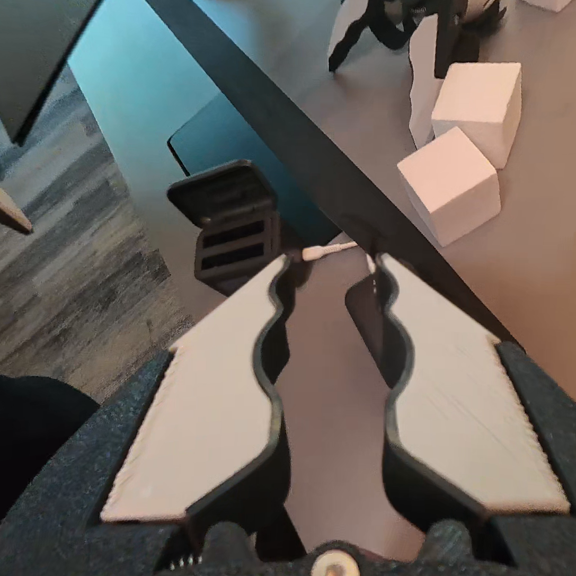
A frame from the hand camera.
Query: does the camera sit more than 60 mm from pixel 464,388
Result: yes
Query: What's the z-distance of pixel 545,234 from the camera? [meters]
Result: about 0.271 m
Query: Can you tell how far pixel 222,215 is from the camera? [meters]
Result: about 0.354 m
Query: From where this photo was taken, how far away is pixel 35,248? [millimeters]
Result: about 2038 mm
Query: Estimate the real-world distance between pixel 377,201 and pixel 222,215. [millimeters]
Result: about 126 mm
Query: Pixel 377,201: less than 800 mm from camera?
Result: yes
